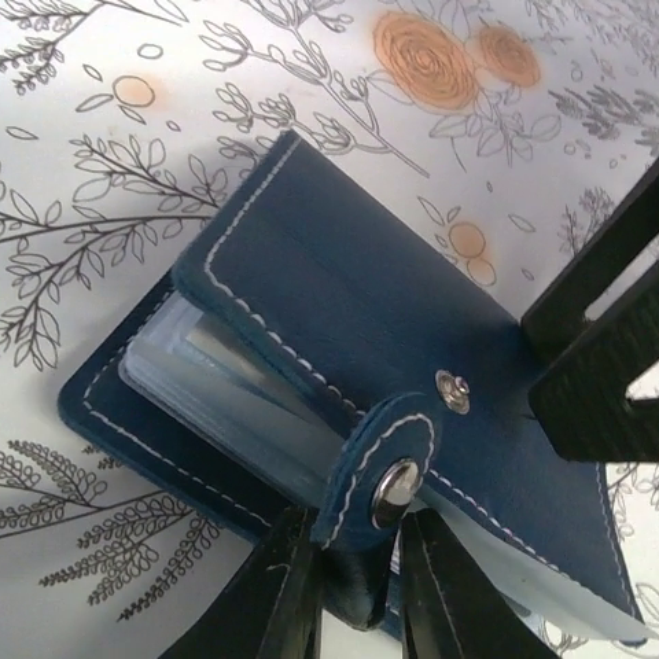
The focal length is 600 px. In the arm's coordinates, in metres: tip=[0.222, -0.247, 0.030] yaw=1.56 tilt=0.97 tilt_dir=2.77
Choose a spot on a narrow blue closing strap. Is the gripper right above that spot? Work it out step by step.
Narrow blue closing strap: pixel (374, 460)
Spot straight below the gripper: (364, 542)
Error right in the picture ≈ -0.010 m
Error up in the picture ≈ 0.008 m
Picture right, in the arm's axes = (cos(yaw), sin(yaw)) = (cos(1.56), sin(1.56)) = (0.011, 1.000)
Picture up, in the arm's axes = (-sin(yaw), cos(yaw)) = (-1.000, 0.011)
Move = error right × picture right + error up × picture up = -0.010 × (0.011, 1.000) + 0.008 × (-1.000, 0.011) = (-0.008, -0.010) m
New position = tip + move = (0.222, -0.247) + (-0.008, -0.010) = (0.214, -0.257) m
Distance to move = √((-0.008)² + (-0.010)²) = 0.013 m
Lined up (within 0.02 m)? 0.013 < 0.02, so yes
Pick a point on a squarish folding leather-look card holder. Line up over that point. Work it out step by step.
Squarish folding leather-look card holder: pixel (359, 304)
Spot straight below the gripper: (364, 542)
Error right in the picture ≈ -0.005 m
Error up in the picture ≈ 0.038 m
Picture right, in the arm's axes = (cos(yaw), sin(yaw)) = (cos(1.56), sin(1.56)) = (0.011, 1.000)
Picture up, in the arm's axes = (-sin(yaw), cos(yaw)) = (-1.000, 0.011)
Move = error right × picture right + error up × picture up = -0.005 × (0.011, 1.000) + 0.038 × (-1.000, 0.011) = (-0.038, -0.005) m
New position = tip + move = (0.222, -0.247) + (-0.038, -0.005) = (0.184, -0.252) m
Distance to move = √((-0.038)² + (-0.005)²) = 0.038 m
Lined up before moving (within 0.02 m)? 0.038 ≥ 0.02, so no
